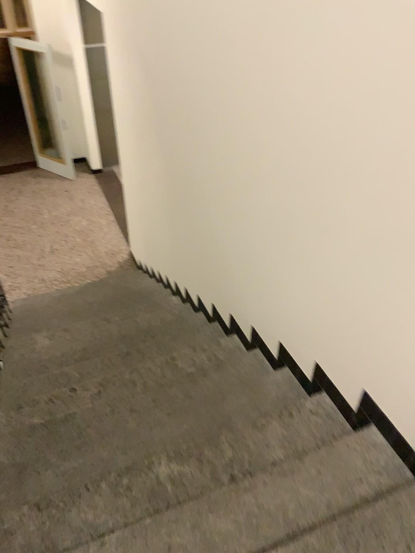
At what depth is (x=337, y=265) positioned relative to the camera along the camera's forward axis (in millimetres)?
1827

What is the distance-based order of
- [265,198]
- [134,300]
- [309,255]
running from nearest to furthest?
[309,255] → [265,198] → [134,300]

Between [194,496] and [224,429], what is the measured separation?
0.41 m

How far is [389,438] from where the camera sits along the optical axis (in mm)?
1746

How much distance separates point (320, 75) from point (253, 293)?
4.30 feet

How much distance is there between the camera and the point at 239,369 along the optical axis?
2639 millimetres

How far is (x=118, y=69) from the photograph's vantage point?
423cm

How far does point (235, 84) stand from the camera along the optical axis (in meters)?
2.24

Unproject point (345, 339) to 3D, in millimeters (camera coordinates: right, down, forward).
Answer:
(571, 281, 1890)

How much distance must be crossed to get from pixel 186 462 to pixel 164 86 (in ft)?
8.00

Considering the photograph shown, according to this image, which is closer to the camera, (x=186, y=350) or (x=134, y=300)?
(x=186, y=350)

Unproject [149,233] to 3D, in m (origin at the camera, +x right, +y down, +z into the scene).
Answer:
(-0.58, -0.38, 4.65)

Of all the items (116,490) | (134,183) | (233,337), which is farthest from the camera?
(134,183)

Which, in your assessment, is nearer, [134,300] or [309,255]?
[309,255]

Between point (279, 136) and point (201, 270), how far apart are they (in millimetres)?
1558

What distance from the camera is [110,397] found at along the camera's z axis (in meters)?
2.56

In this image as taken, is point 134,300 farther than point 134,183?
No

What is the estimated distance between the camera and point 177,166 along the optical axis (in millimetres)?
3340

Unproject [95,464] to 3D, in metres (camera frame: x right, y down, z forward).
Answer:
(-0.48, 0.83, 1.98)

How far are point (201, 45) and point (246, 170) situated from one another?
755mm

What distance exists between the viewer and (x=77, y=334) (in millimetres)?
3713

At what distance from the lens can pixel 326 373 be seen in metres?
2.10

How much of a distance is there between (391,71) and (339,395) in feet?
4.33
